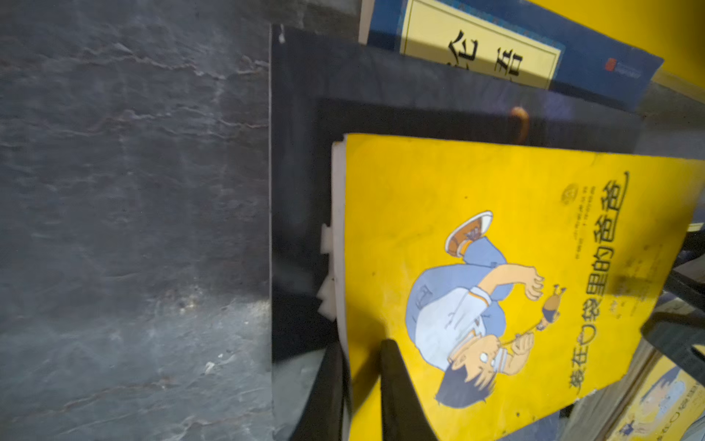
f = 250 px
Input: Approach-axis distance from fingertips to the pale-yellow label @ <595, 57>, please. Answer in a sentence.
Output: The gripper's remaining advance to be level with the pale-yellow label @ <595, 57> is 0.092 m.
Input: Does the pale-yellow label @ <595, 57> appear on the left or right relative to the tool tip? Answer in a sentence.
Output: Relative to the gripper, the pale-yellow label @ <595, 57> is on the right.
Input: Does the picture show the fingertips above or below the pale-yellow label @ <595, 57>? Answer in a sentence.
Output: The fingertips appear below the pale-yellow label @ <595, 57> in the picture.
